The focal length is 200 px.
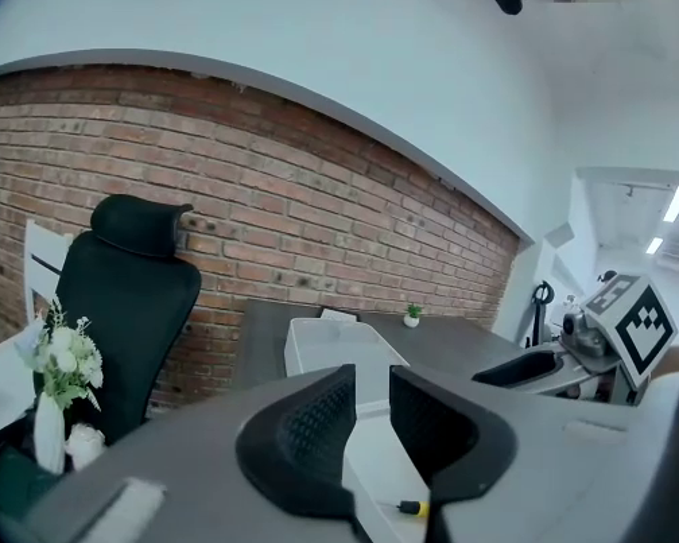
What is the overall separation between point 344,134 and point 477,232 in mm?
909

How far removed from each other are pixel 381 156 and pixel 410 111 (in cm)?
20.0

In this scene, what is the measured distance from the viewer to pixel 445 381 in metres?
0.077

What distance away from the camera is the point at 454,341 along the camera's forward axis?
2.306ft

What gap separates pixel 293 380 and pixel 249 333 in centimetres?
44.9

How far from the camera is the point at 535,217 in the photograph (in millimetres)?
998

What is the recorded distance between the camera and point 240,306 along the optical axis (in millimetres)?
681

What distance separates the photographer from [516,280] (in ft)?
3.935

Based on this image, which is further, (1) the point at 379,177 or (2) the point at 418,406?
(1) the point at 379,177

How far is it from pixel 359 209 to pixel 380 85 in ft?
1.444

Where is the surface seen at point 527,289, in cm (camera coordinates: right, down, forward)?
(136.1, 13.2, 110.8)

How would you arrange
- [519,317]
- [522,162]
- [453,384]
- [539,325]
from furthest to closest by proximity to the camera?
[519,317] → [539,325] → [522,162] → [453,384]

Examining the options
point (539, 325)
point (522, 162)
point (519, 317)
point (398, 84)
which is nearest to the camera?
point (398, 84)

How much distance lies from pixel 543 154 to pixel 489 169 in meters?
0.799

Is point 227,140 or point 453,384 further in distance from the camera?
point 227,140

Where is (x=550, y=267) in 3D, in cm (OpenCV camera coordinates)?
(166.6, -3.3, 111.0)

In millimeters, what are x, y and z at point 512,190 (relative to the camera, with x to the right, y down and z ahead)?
(951, -465, 845)

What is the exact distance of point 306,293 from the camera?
74.9 centimetres

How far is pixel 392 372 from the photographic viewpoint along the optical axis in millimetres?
98

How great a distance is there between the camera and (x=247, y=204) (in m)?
0.617

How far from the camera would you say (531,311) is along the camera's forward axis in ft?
3.628

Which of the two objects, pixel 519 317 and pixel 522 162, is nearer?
pixel 522 162

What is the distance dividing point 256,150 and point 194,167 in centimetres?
20.0
